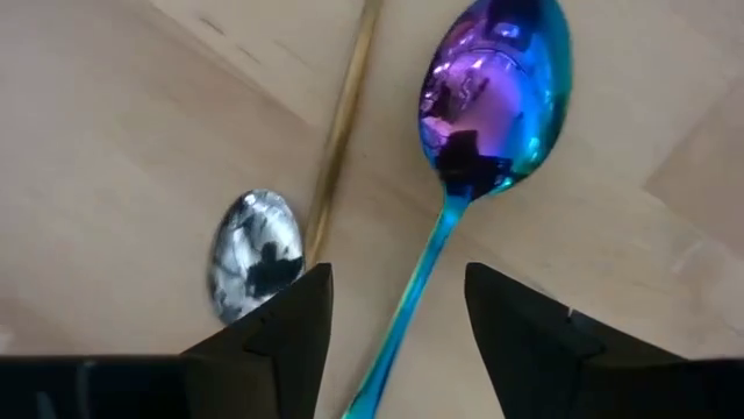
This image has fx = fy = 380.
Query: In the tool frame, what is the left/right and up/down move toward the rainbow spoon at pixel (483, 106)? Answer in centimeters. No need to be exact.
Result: Needs 2 cm to the right and 5 cm up to point at the rainbow spoon at pixel (483, 106).
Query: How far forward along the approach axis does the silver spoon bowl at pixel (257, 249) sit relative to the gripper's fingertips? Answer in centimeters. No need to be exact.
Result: That'd be 3 cm.
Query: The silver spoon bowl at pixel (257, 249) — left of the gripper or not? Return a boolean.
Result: true
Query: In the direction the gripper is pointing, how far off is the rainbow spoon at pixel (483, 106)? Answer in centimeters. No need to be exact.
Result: 2 cm forward.
